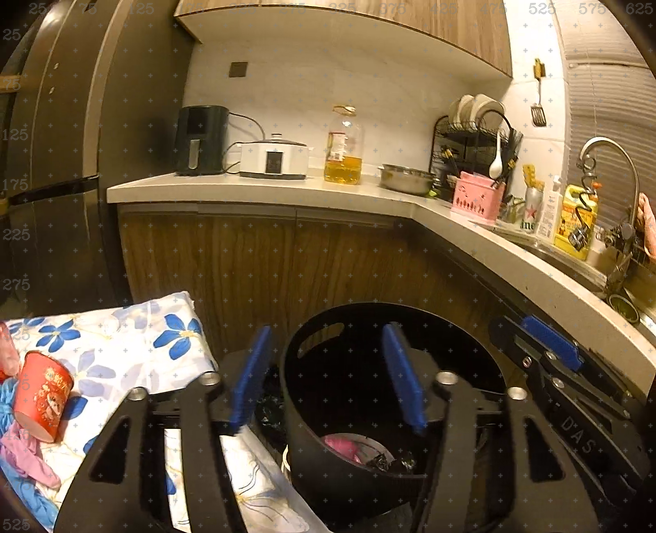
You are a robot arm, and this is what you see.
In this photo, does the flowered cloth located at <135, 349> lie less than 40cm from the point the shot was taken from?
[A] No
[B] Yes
[B]
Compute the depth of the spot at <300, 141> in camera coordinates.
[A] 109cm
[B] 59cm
[A]
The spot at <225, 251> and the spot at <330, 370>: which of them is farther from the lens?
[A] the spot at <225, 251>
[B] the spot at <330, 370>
[A]
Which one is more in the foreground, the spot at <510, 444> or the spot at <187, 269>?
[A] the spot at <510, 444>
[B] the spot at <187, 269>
[A]
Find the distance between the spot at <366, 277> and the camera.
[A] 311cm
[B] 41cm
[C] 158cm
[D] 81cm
[D]
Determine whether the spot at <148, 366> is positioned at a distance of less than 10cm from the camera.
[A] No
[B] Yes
[A]
